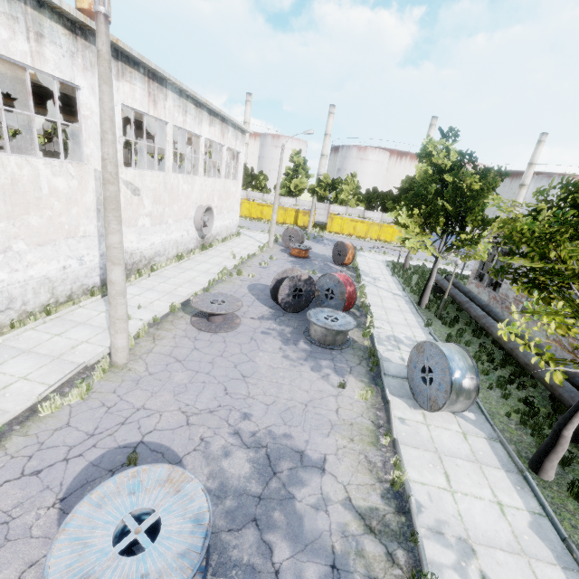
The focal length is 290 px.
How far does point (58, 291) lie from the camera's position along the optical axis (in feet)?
37.1

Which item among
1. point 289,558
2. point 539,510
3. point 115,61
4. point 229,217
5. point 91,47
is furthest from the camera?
point 229,217

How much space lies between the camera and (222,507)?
5.45 metres

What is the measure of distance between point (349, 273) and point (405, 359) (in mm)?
11931

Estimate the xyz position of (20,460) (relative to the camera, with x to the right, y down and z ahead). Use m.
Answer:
(-5.31, 3.36, 5.71)

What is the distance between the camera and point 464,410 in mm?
8344

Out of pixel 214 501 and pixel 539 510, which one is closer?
pixel 214 501

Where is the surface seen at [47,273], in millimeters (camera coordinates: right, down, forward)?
(-8954, -586, 10711)

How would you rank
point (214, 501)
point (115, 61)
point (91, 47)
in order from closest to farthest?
point (214, 501), point (91, 47), point (115, 61)

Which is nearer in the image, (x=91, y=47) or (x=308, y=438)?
(x=308, y=438)

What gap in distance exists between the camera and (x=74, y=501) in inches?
204

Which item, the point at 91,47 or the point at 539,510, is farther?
the point at 91,47

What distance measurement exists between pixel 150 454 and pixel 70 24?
1368 centimetres

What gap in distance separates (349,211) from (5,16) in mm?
44593

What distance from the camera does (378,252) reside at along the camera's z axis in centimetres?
3269

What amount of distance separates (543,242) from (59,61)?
1498cm

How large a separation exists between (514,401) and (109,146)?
1444cm

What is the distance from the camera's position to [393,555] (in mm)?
5121

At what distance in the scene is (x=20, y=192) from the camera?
9258 millimetres

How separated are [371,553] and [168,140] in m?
19.0

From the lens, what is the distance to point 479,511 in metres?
6.13

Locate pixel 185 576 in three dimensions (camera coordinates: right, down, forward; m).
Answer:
(-1.35, 3.74, 3.77)

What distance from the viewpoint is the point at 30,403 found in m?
6.89
